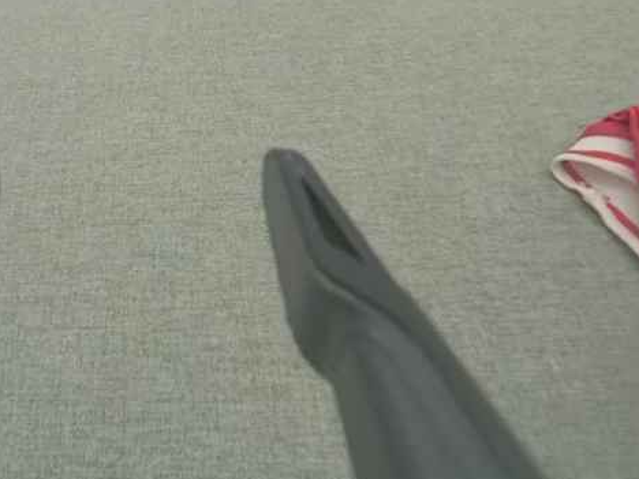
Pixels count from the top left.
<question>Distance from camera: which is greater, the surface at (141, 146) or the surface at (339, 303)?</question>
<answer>surface at (141, 146)</answer>
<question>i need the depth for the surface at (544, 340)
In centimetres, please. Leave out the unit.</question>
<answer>23.1</answer>
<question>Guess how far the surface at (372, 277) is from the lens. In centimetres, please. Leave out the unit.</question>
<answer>8.7</answer>
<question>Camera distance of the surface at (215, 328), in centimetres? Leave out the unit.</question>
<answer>22.3</answer>
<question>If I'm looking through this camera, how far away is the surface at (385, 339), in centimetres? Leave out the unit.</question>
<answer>8.0</answer>
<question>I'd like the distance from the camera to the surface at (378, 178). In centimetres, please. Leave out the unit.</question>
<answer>27.1</answer>
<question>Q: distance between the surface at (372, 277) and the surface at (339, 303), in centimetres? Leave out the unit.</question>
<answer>0.5</answer>
